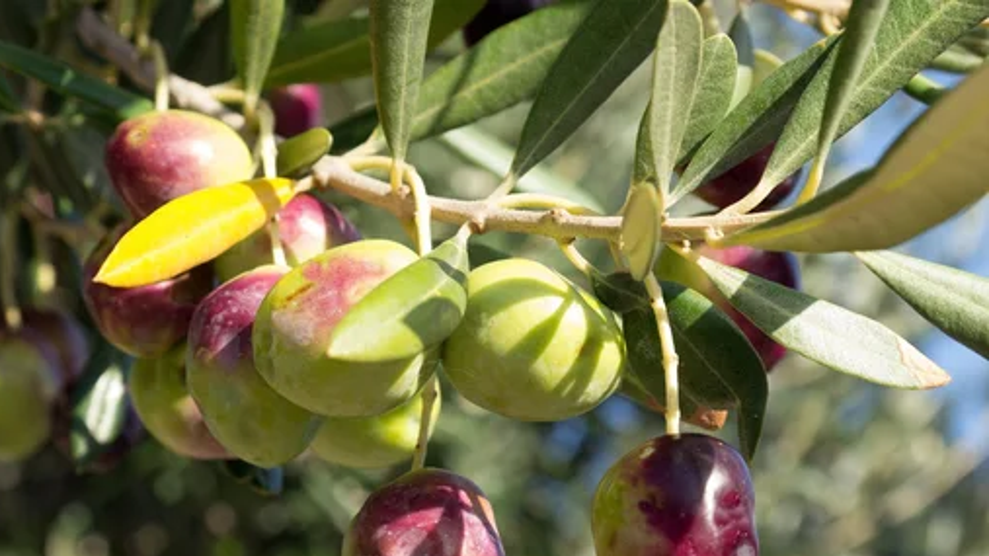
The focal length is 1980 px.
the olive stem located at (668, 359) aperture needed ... 2 mm.
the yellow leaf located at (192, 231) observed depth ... 242 mm.
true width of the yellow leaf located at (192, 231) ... 8 mm.
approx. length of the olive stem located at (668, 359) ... 20 mm.
